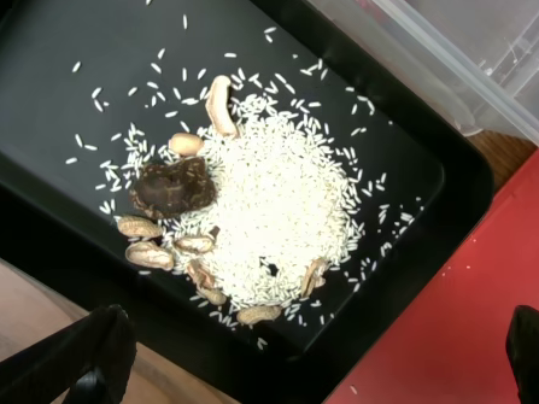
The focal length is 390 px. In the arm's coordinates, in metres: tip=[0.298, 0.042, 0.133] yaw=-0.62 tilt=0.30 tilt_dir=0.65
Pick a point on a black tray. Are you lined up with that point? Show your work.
Black tray: pixel (81, 18)
Going straight down, the gripper lands at: (298, 204)
Offset right in the image ≈ -0.114 m
Offset up in the image ≈ 0.102 m
Image right, in the arm's axes = (cos(yaw), sin(yaw)) = (cos(-0.62), sin(-0.62)) = (0.814, -0.581)
Image up, in the arm's axes = (-sin(yaw), cos(yaw)) = (0.581, 0.814)
Move = offset right × image right + offset up × image up = -0.114 × (0.814, -0.581) + 0.102 × (0.581, 0.814) = (-0.034, 0.149) m
New position = tip + move = (0.298, 0.042) + (-0.034, 0.149) = (0.264, 0.191) m
Distance to move = √((-0.034)² + 0.149²) = 0.153 m
Lined up (within 0.02 m)? 0.153 ≥ 0.02, so no
